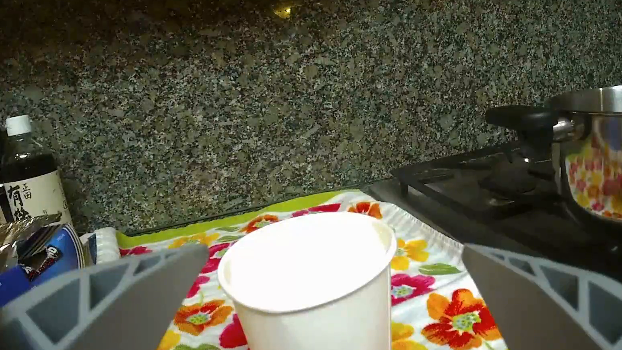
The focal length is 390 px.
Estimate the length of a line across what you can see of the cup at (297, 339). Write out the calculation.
Actual size ≈ 6.5 cm
Endpoints: (246, 338), (391, 342)
Apparent size = √((391 − 246)² + (342 − 338)²) = 145 px
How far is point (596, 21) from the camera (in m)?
0.771
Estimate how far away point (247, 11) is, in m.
0.583
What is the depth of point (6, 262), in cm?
27.7
